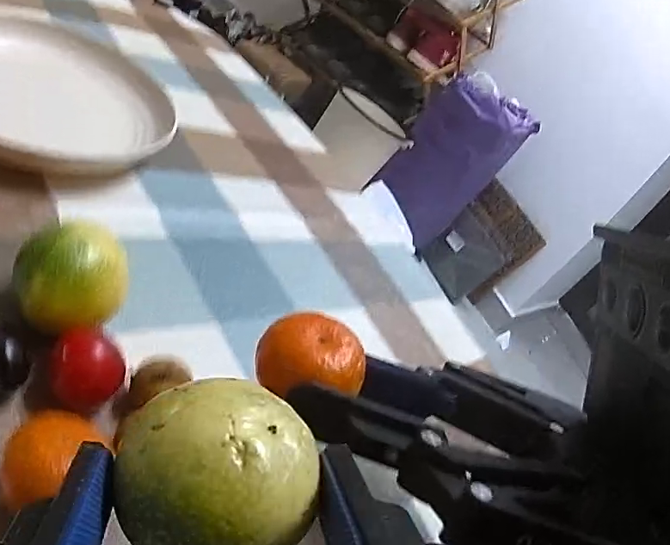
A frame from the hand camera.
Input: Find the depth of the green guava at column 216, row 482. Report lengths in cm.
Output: 9.3 cm
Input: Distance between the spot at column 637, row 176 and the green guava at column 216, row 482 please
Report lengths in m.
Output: 1.629 m
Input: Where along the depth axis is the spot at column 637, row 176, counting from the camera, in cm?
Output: 137.9 cm
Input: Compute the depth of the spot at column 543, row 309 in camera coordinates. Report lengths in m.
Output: 2.031 m
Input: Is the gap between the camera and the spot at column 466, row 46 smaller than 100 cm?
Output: No
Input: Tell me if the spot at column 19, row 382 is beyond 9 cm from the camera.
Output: Yes
